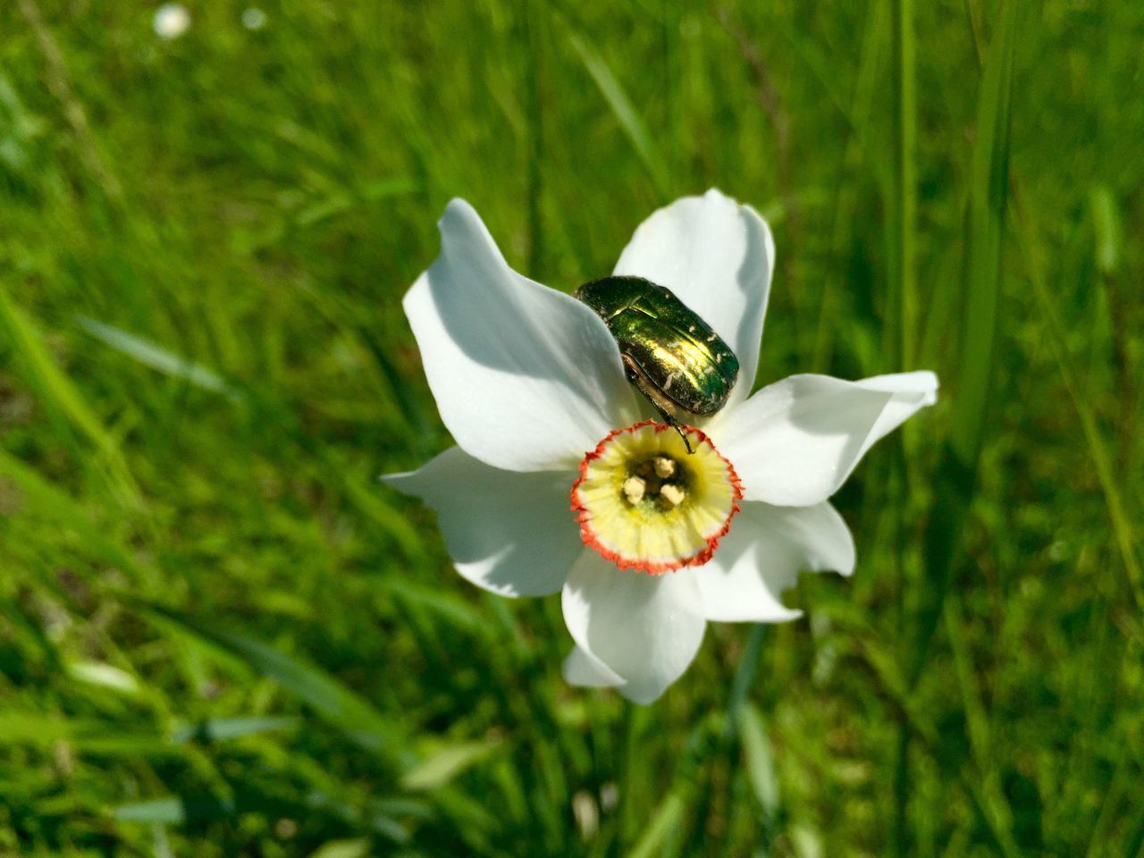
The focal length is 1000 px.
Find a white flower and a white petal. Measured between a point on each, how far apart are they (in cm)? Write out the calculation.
White flower: pixel (597, 441), depth: about 9.5 cm
White petal: pixel (511, 357), depth: about 8.9 cm
Gap in the image plane: about 1.1 cm
Depth gap = 9.5 - 8.9 = 0.6 cm
Distance = sqrt(gap in the image plane^2 + depth gap^2) = sqrt(1.1^2 + 0.6^2) = 1.3 cm
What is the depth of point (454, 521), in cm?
9.4
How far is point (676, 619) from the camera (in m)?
0.092
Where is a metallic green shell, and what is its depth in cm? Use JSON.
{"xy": [664, 344], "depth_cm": 8.2}
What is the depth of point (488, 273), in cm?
8.5
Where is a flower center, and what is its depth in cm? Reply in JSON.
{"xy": [654, 498], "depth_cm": 10.1}
